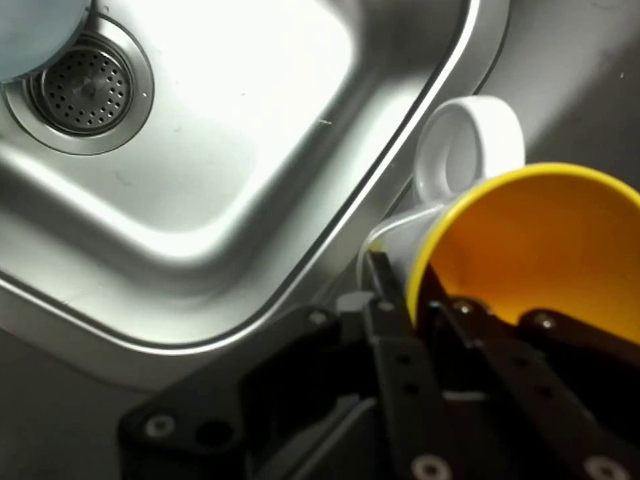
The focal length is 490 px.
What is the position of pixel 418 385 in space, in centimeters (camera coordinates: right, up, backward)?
(1.8, -2.7, -9.0)

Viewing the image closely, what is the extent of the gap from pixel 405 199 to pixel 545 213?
15.4 cm

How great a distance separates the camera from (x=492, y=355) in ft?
0.332

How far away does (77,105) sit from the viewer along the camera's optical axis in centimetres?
39.6

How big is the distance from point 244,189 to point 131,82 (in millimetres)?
129

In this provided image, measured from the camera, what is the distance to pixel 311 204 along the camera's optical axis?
0.408 meters

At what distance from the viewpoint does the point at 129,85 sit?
0.403m

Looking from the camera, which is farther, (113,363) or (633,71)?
(633,71)

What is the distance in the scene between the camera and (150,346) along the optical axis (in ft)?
0.994

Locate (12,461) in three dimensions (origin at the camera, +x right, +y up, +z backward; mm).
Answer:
(-238, -172, -368)

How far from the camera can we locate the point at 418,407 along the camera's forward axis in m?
0.084

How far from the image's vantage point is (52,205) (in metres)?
0.395

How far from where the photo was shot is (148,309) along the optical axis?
14.09 inches

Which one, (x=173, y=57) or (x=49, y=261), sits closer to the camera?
(x=49, y=261)

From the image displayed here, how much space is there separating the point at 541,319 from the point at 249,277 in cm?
30.2

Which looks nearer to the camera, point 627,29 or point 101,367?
point 101,367

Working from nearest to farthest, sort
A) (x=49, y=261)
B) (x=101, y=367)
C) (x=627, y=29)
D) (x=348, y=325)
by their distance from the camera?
1. (x=348, y=325)
2. (x=101, y=367)
3. (x=49, y=261)
4. (x=627, y=29)

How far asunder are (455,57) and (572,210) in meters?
0.191

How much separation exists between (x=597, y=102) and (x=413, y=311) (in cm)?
33.7

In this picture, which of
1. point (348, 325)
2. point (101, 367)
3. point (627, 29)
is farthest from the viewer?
point (627, 29)

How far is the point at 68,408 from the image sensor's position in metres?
0.370

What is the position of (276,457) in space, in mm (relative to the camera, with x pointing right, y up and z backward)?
(-10, -48, -107)

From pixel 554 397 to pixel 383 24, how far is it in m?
0.398
